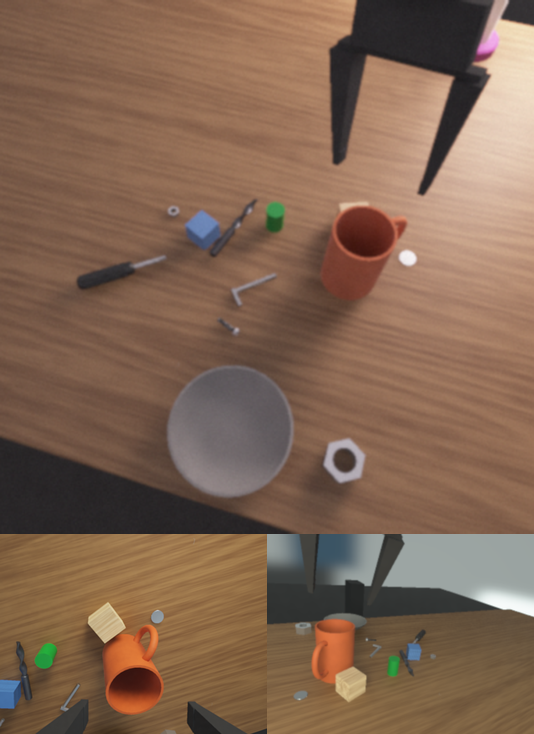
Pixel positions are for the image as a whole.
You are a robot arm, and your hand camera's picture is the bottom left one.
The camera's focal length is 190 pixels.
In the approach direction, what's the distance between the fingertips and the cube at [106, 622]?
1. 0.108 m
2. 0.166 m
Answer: 1
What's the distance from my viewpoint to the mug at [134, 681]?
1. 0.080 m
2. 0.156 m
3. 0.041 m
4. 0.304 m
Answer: 4
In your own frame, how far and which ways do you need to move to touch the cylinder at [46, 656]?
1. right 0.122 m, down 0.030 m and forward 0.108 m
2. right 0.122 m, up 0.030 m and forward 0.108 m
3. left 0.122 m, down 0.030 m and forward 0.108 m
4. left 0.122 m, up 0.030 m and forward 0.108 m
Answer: 4
